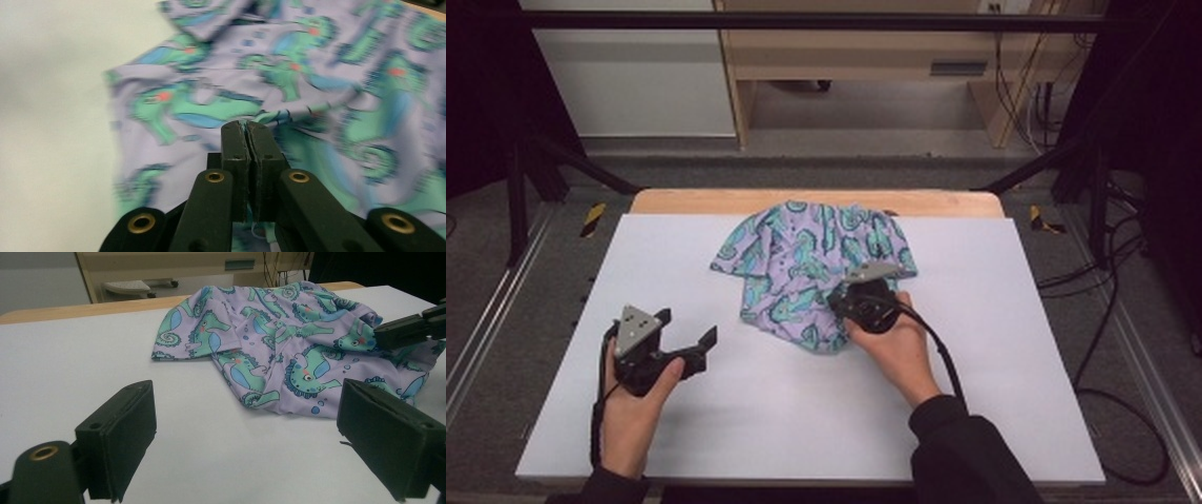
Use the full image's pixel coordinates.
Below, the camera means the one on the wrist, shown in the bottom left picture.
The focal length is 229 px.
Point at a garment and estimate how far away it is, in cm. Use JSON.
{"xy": [284, 351], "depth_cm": 30.0}
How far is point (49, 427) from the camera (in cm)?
19.5
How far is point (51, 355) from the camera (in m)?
0.268
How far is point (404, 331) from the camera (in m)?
0.229
